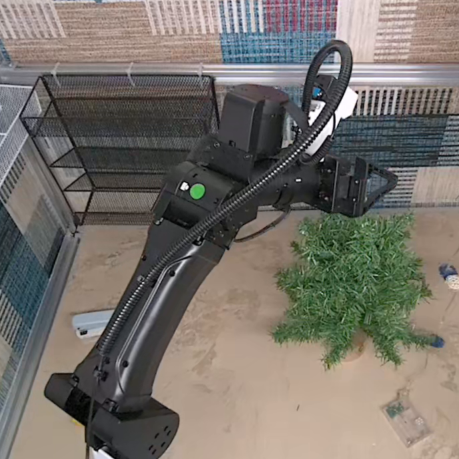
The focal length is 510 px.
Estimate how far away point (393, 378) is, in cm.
95.2
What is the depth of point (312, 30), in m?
0.924
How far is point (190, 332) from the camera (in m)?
1.028
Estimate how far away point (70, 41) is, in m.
0.924
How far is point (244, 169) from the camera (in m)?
0.502
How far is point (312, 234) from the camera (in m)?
0.777
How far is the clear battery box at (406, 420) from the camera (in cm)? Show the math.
Edges: (393, 398), (420, 441)
Actual span ≈ 8.5 cm
Span in the image = √((420 − 393)² + (441 − 398)²) = 51 px
Depth = focal length × actual span ÷ span in the image = 510 × 8.5 ÷ 51 = 85.0 cm
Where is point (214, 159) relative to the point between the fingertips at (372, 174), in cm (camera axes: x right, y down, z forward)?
-18.2, 0.8, -13.6
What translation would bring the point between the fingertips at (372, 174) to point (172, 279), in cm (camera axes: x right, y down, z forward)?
-21.4, 12.9, -18.4
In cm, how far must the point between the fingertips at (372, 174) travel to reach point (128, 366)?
37.8
